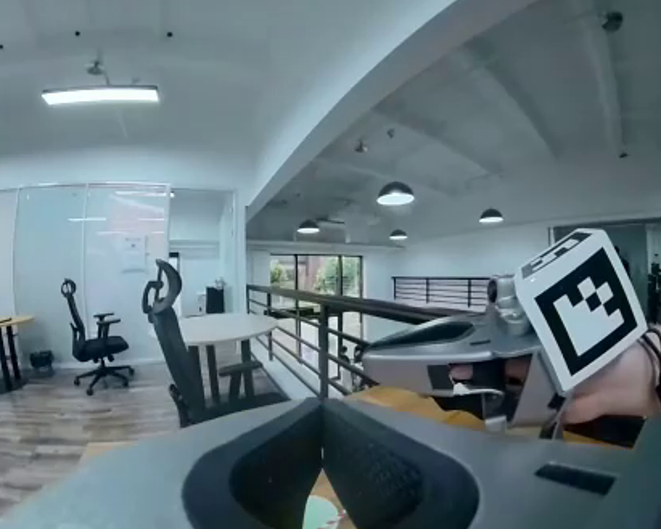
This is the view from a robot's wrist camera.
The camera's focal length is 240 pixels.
> How far does point (259, 225) sit from point (341, 190)? (Unit: cm) Tell me briefly.
Close to 240 centimeters.
> I'd like the distance from the camera to point (393, 142). (Unit: cm) Tell me briefly.
Somewhere near 432 centimeters.
> Report the point-to-point distance between point (222, 94) and point (393, 142). (Unit: cm) Answer in a sentence.
They're about 305 centimeters apart.
> Range to point (341, 190)? (Unit: cm) Answer in a sentence.
It's roughly 643 centimeters from the lens.
